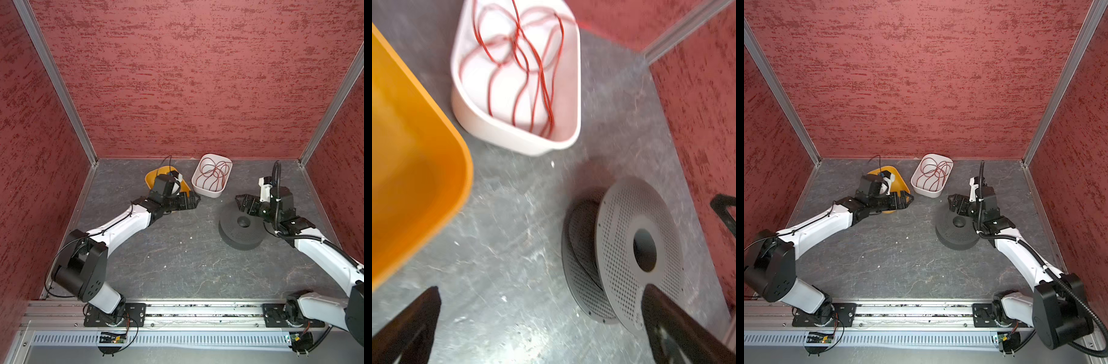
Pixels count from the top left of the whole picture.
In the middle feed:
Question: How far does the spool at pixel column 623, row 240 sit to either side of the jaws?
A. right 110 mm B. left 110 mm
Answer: A. right 110 mm

